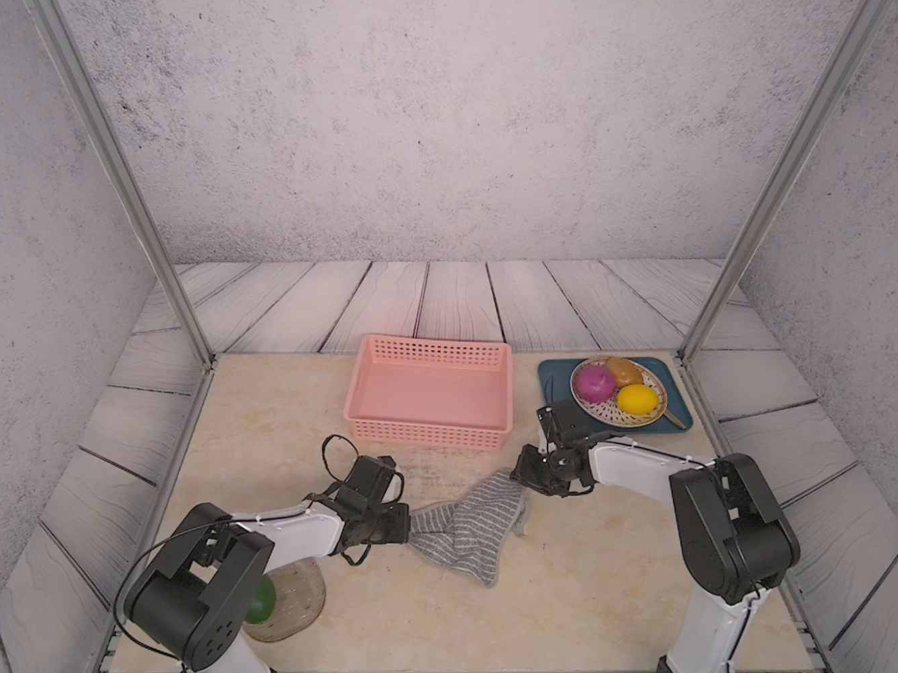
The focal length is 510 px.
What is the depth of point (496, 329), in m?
1.218
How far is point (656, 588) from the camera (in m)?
0.875
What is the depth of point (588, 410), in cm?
108.7
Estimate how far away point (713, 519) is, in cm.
51.3
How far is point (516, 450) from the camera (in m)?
1.065
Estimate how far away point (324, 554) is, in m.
0.658
